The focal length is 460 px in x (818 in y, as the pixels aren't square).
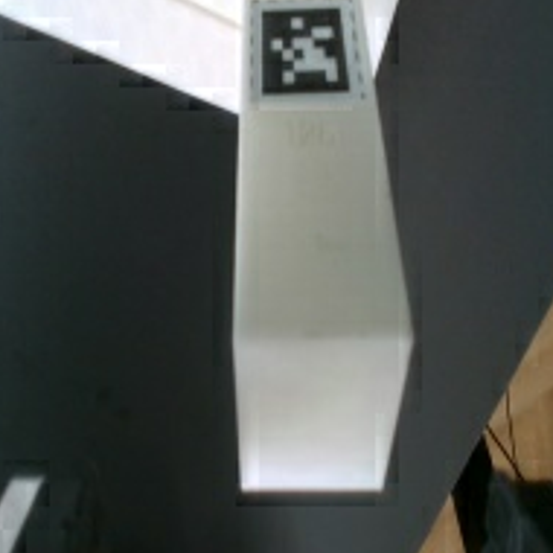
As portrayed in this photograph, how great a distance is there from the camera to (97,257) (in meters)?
0.24

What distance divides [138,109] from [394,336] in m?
0.17

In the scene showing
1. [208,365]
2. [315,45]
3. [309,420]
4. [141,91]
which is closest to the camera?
[309,420]

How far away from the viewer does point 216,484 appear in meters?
0.33

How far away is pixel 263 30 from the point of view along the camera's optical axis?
0.360 feet

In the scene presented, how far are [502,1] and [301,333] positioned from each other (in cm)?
18.4

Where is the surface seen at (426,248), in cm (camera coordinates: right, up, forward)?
(8.5, 0.9, 26.4)

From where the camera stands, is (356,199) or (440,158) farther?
(440,158)

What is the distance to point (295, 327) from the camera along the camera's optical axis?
0.08 m

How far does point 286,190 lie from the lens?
89 millimetres

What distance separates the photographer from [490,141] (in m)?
0.24

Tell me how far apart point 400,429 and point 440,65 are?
0.16 meters

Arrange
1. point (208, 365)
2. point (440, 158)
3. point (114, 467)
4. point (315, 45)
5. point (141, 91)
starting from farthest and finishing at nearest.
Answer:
point (114, 467) > point (208, 365) > point (440, 158) > point (141, 91) > point (315, 45)

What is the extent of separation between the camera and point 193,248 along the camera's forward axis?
9.72 inches

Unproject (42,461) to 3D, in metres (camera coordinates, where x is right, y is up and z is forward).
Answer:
(-0.155, -0.069, 0.303)

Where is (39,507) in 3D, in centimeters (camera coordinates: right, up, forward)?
(-3.9, -2.1, 7.5)

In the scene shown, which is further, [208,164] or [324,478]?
[208,164]

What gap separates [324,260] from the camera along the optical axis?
8.2cm

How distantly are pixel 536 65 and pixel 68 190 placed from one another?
0.23 meters

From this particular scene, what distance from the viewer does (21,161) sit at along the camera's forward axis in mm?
217

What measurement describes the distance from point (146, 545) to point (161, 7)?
0.855 ft

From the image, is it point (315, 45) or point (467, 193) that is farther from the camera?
point (467, 193)

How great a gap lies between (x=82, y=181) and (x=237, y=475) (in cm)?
16.4
